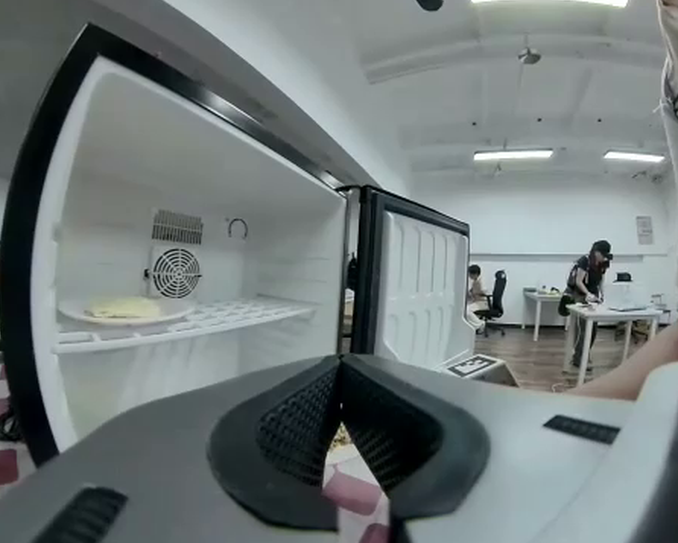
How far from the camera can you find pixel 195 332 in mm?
210

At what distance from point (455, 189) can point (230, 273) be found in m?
4.951

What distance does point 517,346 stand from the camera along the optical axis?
3003 millimetres

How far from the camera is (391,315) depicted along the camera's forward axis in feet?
1.422

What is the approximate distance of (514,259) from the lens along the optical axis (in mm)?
3834

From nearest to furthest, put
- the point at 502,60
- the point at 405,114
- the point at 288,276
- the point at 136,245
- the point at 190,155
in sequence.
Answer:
the point at 190,155, the point at 136,245, the point at 288,276, the point at 502,60, the point at 405,114

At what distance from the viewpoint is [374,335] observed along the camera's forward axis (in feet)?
1.301

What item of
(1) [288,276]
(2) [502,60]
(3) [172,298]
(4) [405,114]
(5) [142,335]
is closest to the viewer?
(5) [142,335]

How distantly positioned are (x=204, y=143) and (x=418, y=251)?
429 millimetres

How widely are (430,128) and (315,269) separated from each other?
401.1 centimetres

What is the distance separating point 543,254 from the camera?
356.7 cm

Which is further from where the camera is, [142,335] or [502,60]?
[502,60]

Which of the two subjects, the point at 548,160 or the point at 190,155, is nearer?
the point at 190,155

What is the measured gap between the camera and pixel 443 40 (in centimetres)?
165.8

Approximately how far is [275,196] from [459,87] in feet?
11.211

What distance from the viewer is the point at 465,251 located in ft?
1.917

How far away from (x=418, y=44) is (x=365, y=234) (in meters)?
2.968

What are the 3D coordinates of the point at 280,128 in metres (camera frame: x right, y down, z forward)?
(-0.845, -2.023, 2.850)

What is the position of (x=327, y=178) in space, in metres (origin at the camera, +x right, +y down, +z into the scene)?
(-0.018, -0.141, 0.332)

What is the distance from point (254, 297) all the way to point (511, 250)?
16.094 ft

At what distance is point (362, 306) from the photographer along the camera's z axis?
38.3 centimetres

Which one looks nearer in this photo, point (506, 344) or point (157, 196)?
point (157, 196)

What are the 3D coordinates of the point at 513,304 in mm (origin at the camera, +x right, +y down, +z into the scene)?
(3343, 720, 3844)
